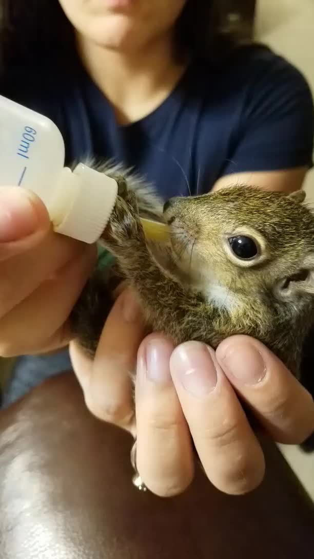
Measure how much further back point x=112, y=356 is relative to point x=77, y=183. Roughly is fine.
6 centimetres.
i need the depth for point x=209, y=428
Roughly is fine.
It's roughly 23 centimetres from the lens.
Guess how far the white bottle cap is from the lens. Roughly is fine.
It's 20 centimetres away.
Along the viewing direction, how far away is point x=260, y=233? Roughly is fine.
It's roughly 24 centimetres from the lens.
